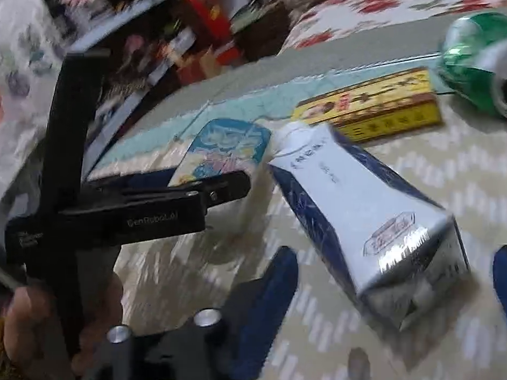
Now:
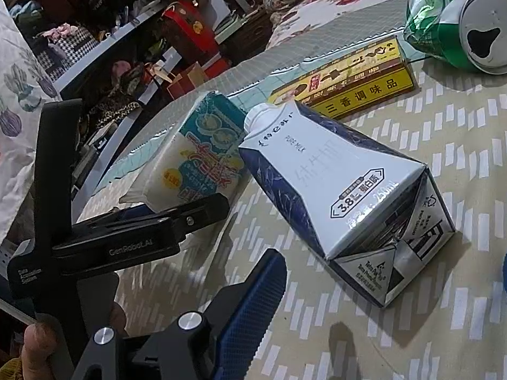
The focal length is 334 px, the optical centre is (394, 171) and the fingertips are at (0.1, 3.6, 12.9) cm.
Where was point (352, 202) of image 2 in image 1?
[384, 241]
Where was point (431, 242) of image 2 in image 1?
[448, 277]
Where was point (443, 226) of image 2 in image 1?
[459, 264]
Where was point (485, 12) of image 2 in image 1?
out of view
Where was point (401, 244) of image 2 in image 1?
[420, 277]
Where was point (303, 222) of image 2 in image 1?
[337, 253]
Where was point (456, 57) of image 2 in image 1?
[483, 101]
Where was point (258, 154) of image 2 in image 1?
[290, 176]
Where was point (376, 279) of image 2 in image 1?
[396, 308]
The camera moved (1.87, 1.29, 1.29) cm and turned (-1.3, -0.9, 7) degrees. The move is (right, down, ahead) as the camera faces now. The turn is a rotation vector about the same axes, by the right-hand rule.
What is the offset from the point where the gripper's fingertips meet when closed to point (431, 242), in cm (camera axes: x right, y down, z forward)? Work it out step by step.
In image 1: (448, 277)
Lens distortion: too large to triangulate
Estimated depth ≈ 12.8 cm
Right of the camera = (x − centre x) × depth / focal length = (431 − 394) × 12.8 / 334 = 1.4 cm
Down from the camera = (y − centre y) × depth / focal length = (242 − 171) × 12.8 / 334 = 2.7 cm
Offset = (right, down, depth) − fingertips = (1.4, 2.7, 12.8) − (0.1, 3.6, 12.9) = (1.3, -0.9, -0.1) cm
Between the fingers? yes
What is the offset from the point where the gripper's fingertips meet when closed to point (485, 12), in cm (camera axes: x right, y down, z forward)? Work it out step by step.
In image 1: out of view, so can't triangulate
Estimated depth ≈ 17.6 cm
Right of the camera ≈ 5.4 cm
Down from the camera ≈ -9.4 cm
Offset = (right, down, depth) − fingertips = (5.4, -9.4, 17.6) − (0.1, 3.6, 12.9) = (5.3, -13.0, 4.7) cm
Between the fingers? no
